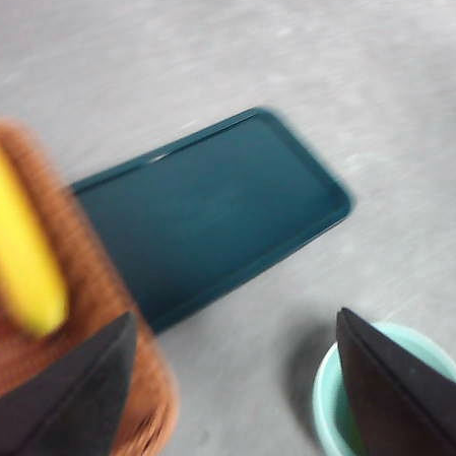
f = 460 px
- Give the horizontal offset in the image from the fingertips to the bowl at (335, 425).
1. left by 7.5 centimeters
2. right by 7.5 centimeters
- 2
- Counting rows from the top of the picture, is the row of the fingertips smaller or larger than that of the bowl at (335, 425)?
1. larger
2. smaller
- 2
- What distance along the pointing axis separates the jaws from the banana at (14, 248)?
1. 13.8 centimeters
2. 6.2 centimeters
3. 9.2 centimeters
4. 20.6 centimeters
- 4
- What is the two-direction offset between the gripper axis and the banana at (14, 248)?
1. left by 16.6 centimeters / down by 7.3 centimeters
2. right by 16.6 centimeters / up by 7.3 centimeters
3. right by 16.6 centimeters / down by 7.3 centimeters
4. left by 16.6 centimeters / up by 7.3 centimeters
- 1
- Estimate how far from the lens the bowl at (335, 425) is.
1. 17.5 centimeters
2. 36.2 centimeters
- 2
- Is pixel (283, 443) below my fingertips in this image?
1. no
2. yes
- 2
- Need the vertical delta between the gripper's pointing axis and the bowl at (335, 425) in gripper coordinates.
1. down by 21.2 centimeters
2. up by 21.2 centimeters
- 1
